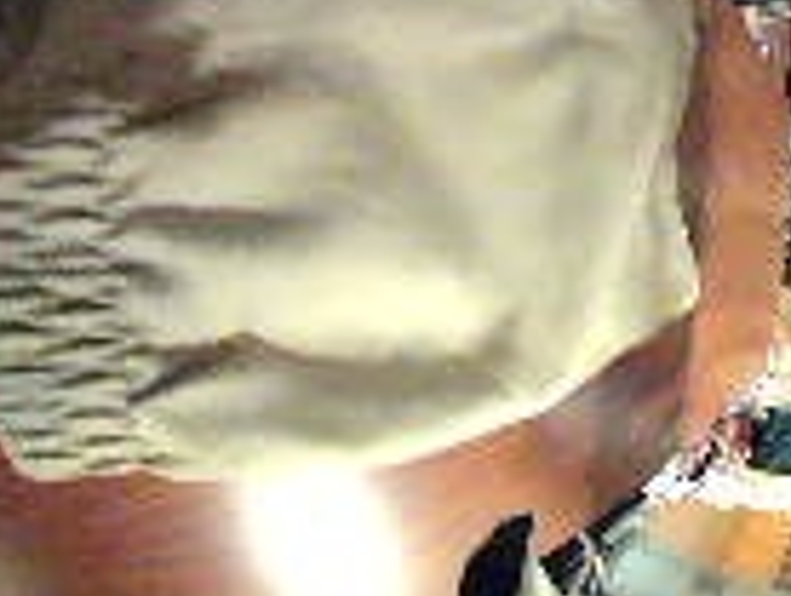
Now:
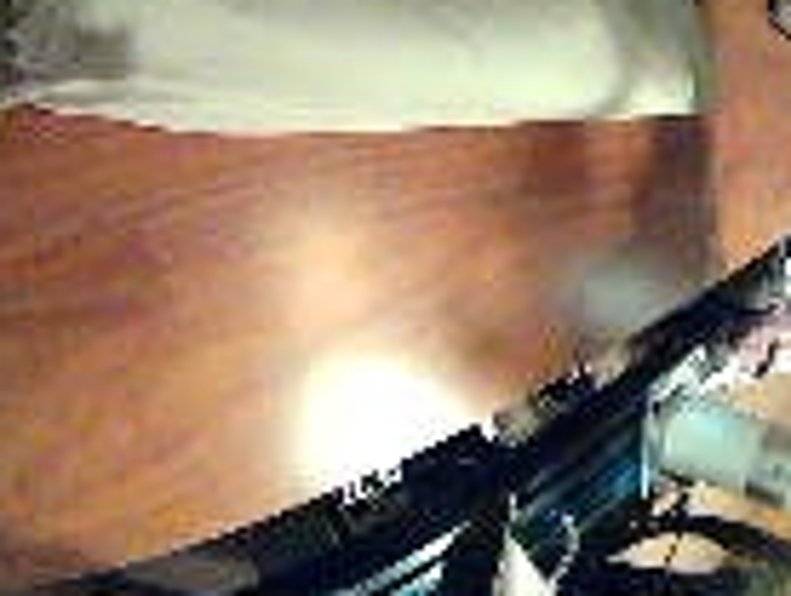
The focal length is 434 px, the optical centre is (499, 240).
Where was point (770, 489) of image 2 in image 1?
out of view
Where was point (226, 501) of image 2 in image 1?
out of view
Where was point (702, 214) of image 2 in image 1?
[677, 404]
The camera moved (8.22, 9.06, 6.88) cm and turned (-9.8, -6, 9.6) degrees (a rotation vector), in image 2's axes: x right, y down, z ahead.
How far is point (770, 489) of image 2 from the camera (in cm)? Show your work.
In image 1: out of view, so can't triangulate
Depth by eye: about 35.4 cm
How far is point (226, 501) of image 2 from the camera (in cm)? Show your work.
In image 1: out of view, so can't triangulate
Depth by eye: about 14.4 cm
